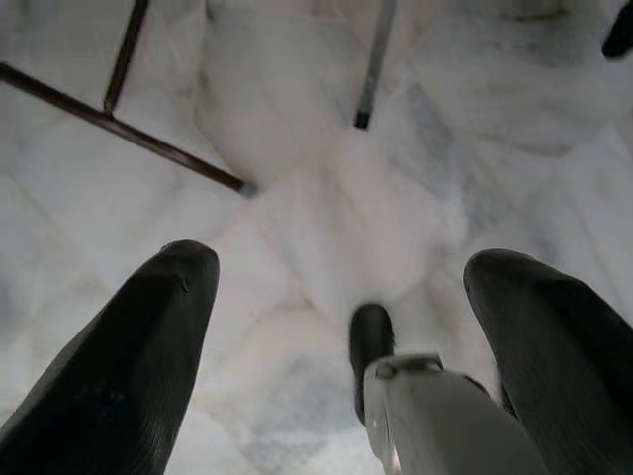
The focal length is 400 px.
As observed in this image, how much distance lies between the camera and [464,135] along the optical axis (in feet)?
2.14

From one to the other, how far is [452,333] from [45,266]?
2.174 ft

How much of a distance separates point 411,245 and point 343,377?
23.6 cm

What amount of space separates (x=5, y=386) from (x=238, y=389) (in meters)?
0.38

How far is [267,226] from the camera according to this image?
646mm

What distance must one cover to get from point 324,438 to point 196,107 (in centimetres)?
57.2

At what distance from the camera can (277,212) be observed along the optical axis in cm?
64.7

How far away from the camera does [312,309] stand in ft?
2.11

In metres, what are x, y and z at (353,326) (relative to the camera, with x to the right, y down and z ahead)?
(0.051, 0.139, 0.636)

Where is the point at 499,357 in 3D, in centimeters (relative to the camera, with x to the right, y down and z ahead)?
(4.0, 2.7, 8.9)

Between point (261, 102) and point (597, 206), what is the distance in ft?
1.87

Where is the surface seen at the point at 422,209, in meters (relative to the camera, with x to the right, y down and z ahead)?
(0.163, -0.045, 0.648)

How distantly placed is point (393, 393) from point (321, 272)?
35.8 centimetres

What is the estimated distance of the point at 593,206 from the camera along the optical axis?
0.65 meters

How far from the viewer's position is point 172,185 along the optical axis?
0.65 m

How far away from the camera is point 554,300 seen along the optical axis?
71 millimetres

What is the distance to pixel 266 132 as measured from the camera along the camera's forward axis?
25.57 inches

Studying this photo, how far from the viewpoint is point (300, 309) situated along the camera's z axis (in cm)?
64.4
